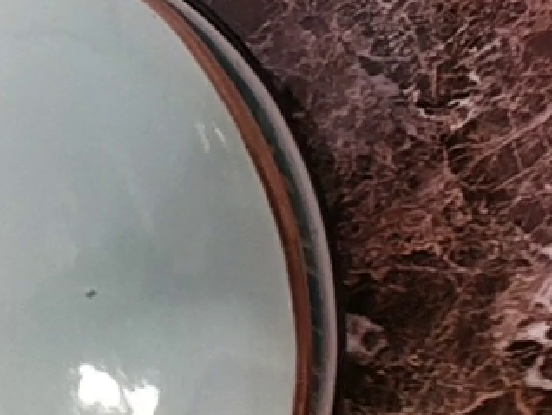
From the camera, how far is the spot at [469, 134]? About 0.14 m from the camera.
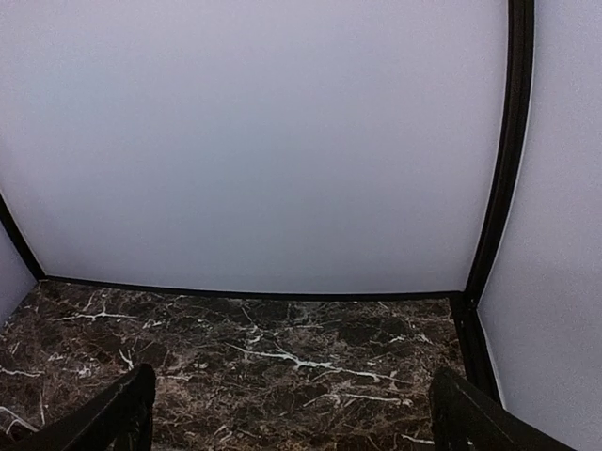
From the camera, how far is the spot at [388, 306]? About 0.58 m from the camera.
